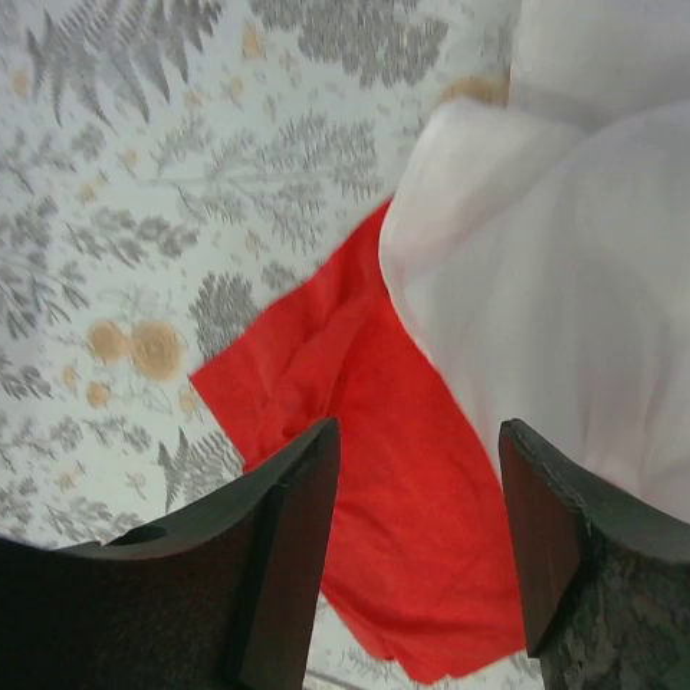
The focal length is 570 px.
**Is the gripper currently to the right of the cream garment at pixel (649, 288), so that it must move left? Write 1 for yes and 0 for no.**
0

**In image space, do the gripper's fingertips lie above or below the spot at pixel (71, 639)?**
In the photo, the gripper's fingertips are above the spot at pixel (71, 639).

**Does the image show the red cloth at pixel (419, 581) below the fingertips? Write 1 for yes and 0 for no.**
1.

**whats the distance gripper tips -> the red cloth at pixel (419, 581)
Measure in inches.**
It measures 7.6 in.

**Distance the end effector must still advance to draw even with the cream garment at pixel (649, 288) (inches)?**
Close to 3.3 in.

